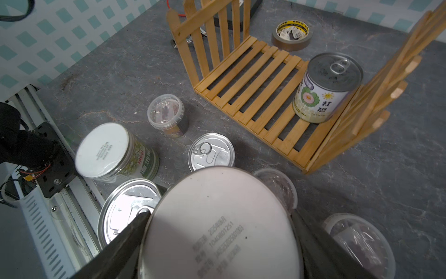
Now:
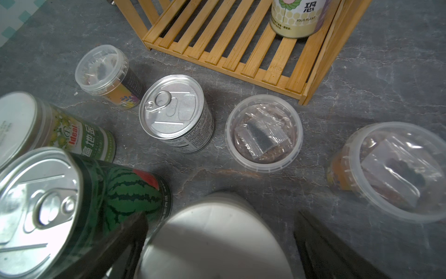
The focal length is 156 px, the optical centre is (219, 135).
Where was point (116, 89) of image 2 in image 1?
[172, 128]
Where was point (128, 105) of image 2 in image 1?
[174, 136]
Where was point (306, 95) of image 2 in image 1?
[307, 170]
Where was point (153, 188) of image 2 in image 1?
hidden
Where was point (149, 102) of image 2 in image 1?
[195, 148]
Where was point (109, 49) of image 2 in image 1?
[173, 97]
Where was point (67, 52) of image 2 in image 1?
[133, 77]
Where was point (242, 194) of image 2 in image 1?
hidden
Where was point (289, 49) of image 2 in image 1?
[303, 129]
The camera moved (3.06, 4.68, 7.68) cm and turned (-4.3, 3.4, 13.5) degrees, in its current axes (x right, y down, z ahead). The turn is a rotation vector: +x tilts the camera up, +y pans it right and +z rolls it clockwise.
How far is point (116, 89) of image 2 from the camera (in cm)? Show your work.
Match in image 1: (172, 128)
Lens distortion: small
With the camera's turn undone = (172, 128) rotated by (4.3, -3.4, -13.5) degrees = (160, 129)
Shift in x = 160 - 116 = 44 px
Pixels from centre = 160 - 219 = -59 px
Depth = (focal length * move right - pixels from centre * move ahead) / shift = (156 * 3.06 - (-59) * 7.68) / 44 = (477.36 - (-453.12)) / 44 = 930.48 / 44 = 21.1 cm
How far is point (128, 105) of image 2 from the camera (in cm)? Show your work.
Match in image 1: (174, 136)
Lens distortion: small
With the camera's turn undone = (174, 136) rotated by (4.3, -3.4, -13.5) degrees = (164, 136)
Shift in x = 164 - 128 = 36 px
Pixels from centre = 164 - 219 = -55 px
Depth = (focal length * move right - pixels from centre * move ahead) / shift = (156 * 3.06 - (-55) * 7.68) / 36 = (477.36 - (-422.4)) / 36 = 899.76 / 36 = 25.0 cm
